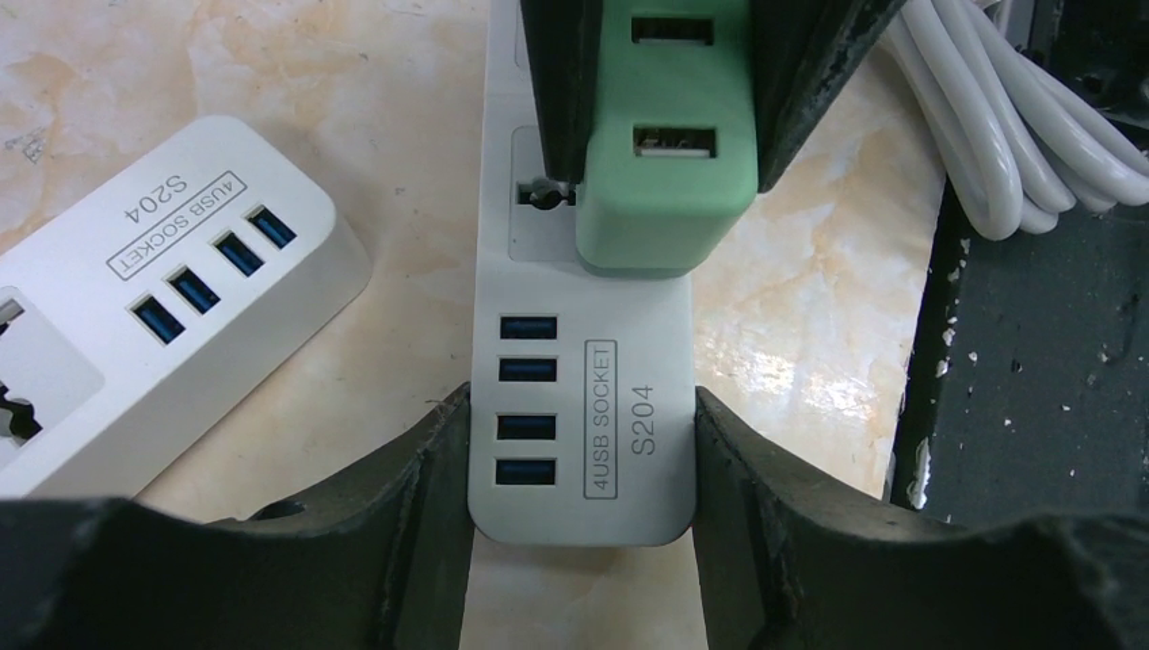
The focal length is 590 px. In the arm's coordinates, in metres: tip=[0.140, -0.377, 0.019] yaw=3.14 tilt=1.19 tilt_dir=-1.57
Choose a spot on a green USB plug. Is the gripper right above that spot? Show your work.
Green USB plug: pixel (668, 190)
Where the gripper would land: (584, 400)
Gap right in the picture: about 0.013 m
Gap up in the picture: about 0.016 m
Picture right, in the arm's axes = (cos(yaw), sin(yaw)) = (cos(3.14), sin(3.14)) = (-1.000, 0.002)
Picture up, in the arm's axes = (-sin(yaw), cos(yaw)) = (-0.002, -1.000)
Move = gap right * picture right + gap up * picture up = 0.013 * (-1.000, 0.002) + 0.016 * (-0.002, -1.000) = (-0.013, -0.016) m
Goal = tip + move = (0.140, -0.377) + (-0.013, -0.016) = (0.127, -0.393) m
Distance to move = sqrt((-0.013)^2 + (-0.016)^2) = 0.021 m
Lined up (within 0.02 m)? 0.021 >= 0.02, so no
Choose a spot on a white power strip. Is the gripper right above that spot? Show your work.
White power strip: pixel (178, 283)
Where the gripper would land: (584, 400)
Gap right in the picture: about -0.092 m
Gap up in the picture: about 0.021 m
Picture right, in the arm's axes = (cos(yaw), sin(yaw)) = (cos(3.14), sin(3.14)) = (-1.000, 0.002)
Picture up, in the arm's axes = (-sin(yaw), cos(yaw)) = (-0.002, -1.000)
Move = gap right * picture right + gap up * picture up = -0.092 * (-1.000, 0.002) + 0.021 * (-0.002, -1.000) = (0.092, -0.021) m
Goal = tip + move = (0.140, -0.377) + (0.092, -0.021) = (0.232, -0.398) m
Distance to move = sqrt(0.092^2 + (-0.021)^2) = 0.094 m
Lined up (within 0.02 m)? 0.094 >= 0.02, so no
